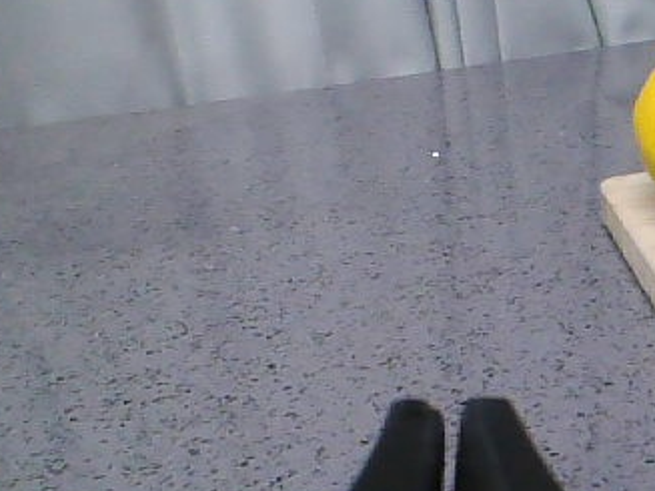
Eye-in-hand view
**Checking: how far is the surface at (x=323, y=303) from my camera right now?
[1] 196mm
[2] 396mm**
2

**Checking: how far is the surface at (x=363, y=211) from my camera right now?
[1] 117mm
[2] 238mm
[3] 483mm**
3

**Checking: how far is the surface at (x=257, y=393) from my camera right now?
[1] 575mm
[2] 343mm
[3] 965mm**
2

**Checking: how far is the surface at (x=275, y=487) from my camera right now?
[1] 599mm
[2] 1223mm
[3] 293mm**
3

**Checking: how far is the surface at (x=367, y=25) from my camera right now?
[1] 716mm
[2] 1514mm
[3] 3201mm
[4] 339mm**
1

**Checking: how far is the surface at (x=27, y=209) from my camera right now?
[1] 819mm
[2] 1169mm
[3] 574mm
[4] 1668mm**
3

